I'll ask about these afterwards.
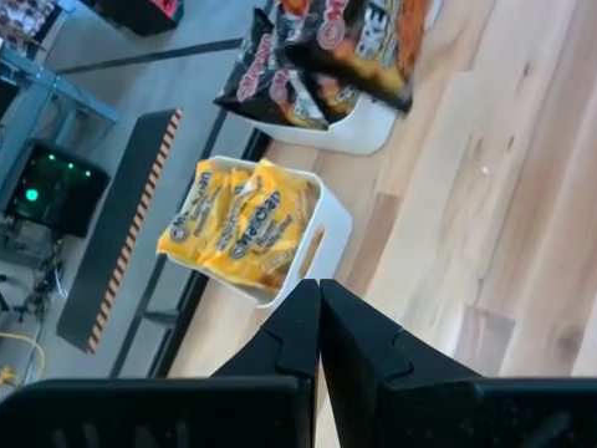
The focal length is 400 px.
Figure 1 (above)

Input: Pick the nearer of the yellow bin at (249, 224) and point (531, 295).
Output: Point (531, 295)
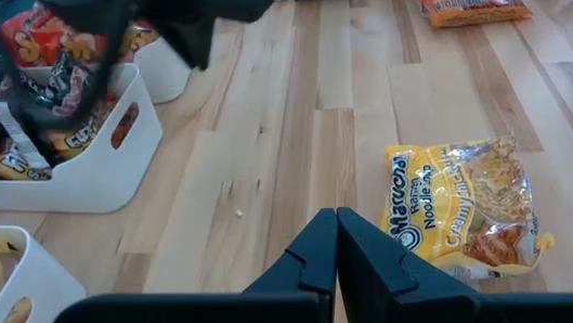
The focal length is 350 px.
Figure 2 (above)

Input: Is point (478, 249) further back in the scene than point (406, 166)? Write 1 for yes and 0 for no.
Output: 0
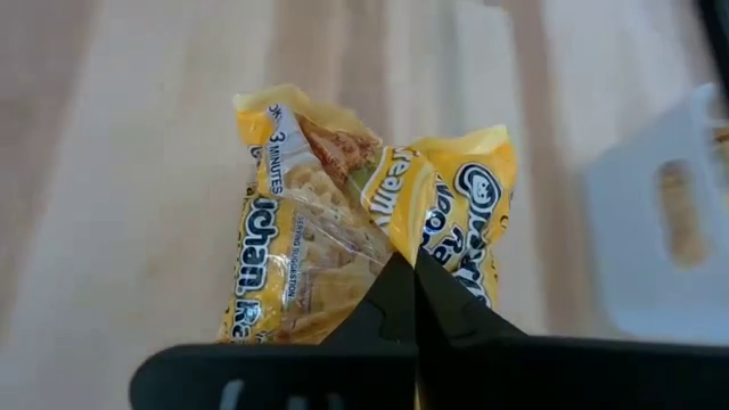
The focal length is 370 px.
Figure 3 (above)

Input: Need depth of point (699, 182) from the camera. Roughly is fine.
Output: 7 inches
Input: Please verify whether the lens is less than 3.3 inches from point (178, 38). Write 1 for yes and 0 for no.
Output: 0
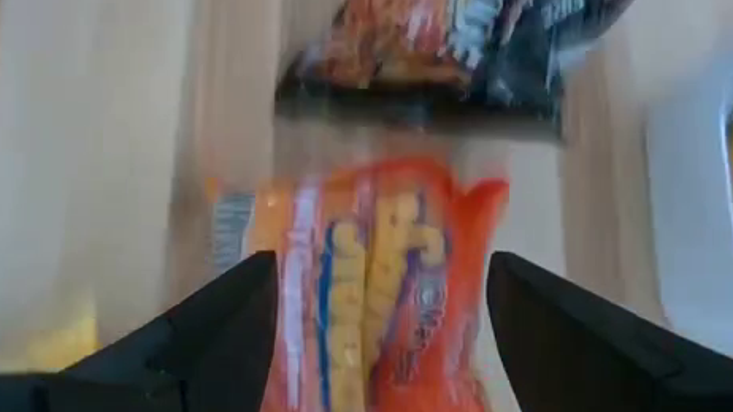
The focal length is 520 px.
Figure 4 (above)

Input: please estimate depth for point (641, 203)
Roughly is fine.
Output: 9 inches
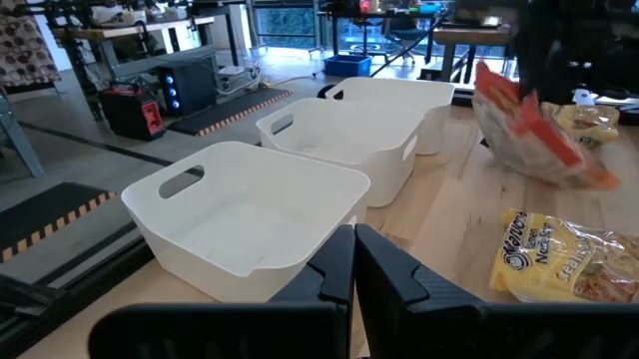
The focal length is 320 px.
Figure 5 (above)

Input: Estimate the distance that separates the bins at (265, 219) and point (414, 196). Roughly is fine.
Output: 7 inches
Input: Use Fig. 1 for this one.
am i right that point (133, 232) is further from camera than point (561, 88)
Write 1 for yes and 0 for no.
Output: 1
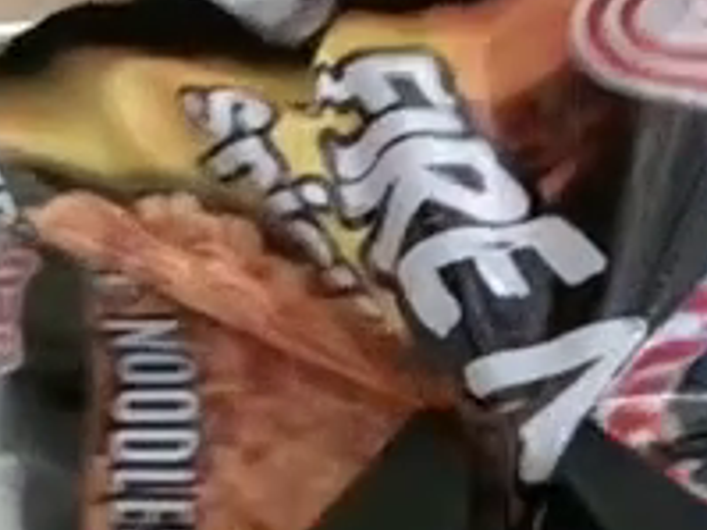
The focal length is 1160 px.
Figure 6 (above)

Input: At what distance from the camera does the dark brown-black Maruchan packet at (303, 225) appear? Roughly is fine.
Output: 4 inches
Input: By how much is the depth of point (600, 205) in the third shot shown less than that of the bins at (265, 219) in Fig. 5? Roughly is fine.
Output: 5 inches
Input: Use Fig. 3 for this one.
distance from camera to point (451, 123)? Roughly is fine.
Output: 9 inches
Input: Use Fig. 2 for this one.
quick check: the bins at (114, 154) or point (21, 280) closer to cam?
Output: Point (21, 280)
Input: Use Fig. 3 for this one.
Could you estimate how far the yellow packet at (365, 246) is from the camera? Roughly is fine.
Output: 4 inches
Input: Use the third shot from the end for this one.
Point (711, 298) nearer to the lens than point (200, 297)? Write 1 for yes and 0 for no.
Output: 0
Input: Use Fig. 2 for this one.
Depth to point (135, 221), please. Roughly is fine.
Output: 13 inches
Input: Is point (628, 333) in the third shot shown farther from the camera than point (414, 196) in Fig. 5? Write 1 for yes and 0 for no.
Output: 0
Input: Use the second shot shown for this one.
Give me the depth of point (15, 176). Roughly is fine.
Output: 12 inches
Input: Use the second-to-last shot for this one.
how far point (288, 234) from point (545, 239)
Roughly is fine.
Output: 9 inches
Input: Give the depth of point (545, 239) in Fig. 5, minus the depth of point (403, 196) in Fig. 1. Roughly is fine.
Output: -6 inches
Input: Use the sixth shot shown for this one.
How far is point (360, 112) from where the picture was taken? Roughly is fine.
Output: 4 inches
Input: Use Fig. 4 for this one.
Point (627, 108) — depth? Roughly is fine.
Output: 10 inches
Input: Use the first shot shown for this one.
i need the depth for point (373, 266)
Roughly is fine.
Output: 16 inches
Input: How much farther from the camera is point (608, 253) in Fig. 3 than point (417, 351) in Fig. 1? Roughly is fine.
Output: 7 inches
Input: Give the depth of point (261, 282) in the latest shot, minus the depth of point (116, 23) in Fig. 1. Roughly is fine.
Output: -118 inches
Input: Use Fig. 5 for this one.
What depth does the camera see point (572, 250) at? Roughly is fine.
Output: 10 inches
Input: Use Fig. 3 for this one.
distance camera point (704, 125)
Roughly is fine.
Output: 7 inches
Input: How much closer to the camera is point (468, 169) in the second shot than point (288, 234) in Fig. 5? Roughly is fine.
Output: 3 inches
